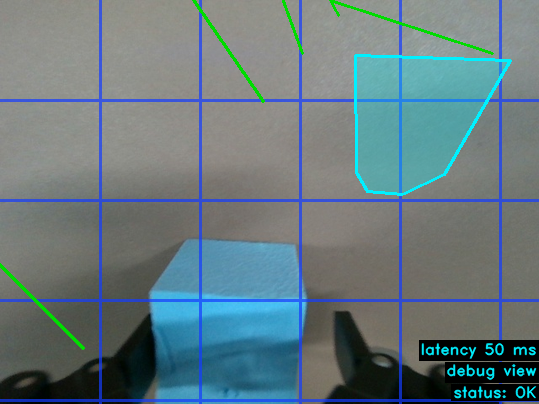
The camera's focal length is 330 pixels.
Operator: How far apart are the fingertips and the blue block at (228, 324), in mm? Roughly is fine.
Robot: Around 42 mm
